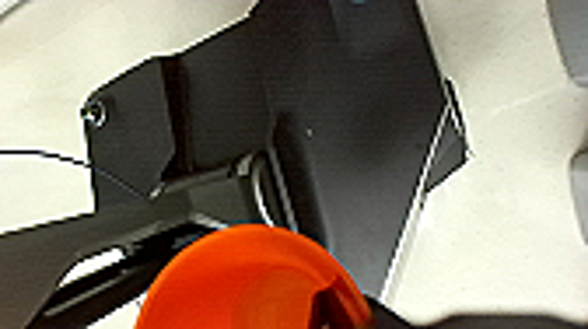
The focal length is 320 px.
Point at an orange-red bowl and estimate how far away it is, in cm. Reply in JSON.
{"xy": [250, 281], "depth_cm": 16.1}
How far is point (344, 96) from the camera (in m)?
0.43
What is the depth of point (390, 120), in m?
0.40
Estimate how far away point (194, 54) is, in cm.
59.7
